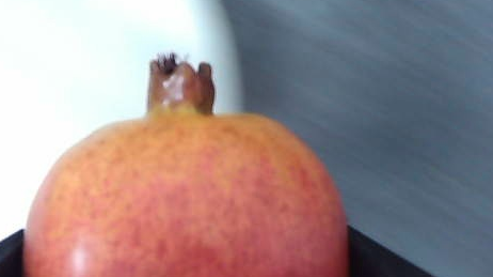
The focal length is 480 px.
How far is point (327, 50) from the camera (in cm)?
18.9
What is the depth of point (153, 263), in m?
0.087
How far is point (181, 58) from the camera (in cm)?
18.3
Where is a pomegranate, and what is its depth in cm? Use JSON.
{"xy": [186, 244], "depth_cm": 8.8}
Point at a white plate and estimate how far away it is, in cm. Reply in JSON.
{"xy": [10, 3], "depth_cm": 20.8}
